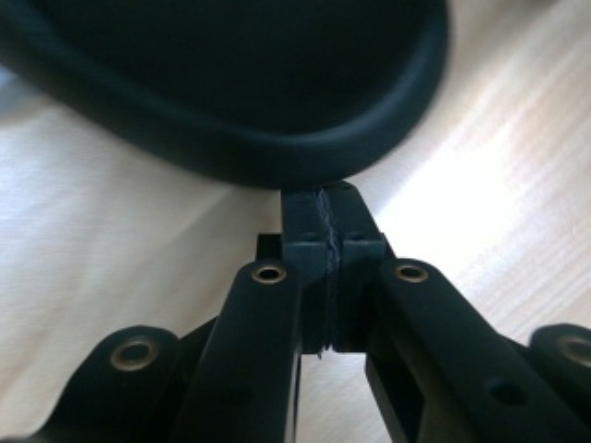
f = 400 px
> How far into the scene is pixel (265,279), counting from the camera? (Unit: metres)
Depth: 0.074 metres.
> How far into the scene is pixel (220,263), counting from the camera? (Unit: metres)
Depth: 0.116 metres.
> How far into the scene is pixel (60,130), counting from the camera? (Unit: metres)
Depth: 0.111 metres.
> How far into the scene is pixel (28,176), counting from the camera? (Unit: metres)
Depth: 0.109 metres.
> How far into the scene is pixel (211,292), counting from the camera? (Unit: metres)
Depth: 0.115 metres.
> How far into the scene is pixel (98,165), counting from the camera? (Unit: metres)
Depth: 0.112 metres.
